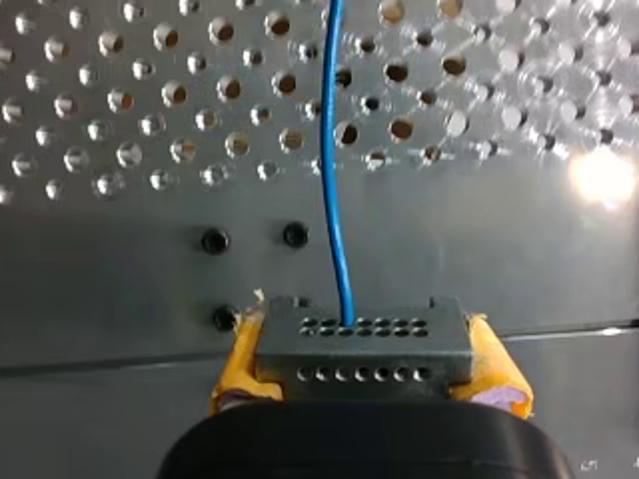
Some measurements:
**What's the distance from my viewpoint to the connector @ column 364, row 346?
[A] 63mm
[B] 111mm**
[B]

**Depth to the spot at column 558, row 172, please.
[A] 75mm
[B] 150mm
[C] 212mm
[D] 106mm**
[C]

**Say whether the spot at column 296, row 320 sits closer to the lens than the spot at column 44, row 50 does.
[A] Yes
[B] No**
[A]

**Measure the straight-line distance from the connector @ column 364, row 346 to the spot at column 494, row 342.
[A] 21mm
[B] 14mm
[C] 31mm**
[C]

